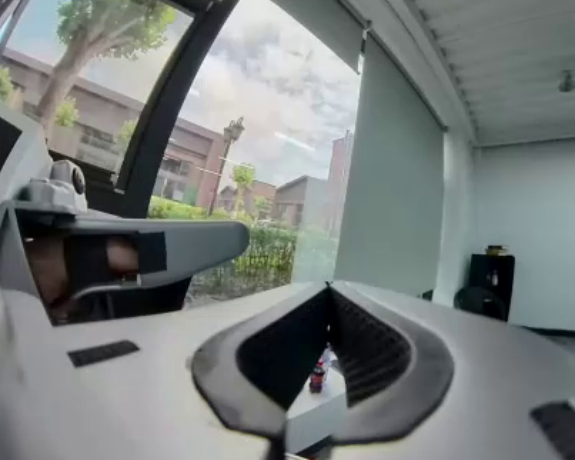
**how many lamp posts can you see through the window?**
there's one lamp post outside.

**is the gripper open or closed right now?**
looks partly open, with its tips together

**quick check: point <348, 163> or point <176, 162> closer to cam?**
Point <176, 162> is nearer the lens.

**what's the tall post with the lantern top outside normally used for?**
lighting the area at night

